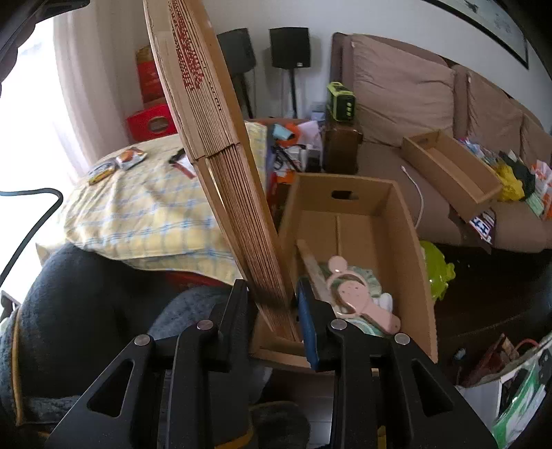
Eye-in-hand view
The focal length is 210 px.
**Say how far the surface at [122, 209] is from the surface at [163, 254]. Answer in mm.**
148 millimeters

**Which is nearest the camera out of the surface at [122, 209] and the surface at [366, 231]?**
the surface at [122, 209]

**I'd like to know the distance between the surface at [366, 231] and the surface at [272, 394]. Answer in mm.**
588 millimeters

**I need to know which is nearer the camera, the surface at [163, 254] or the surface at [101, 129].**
the surface at [163, 254]

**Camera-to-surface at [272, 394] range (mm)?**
547 millimeters

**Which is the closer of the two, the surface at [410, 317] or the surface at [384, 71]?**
the surface at [410, 317]

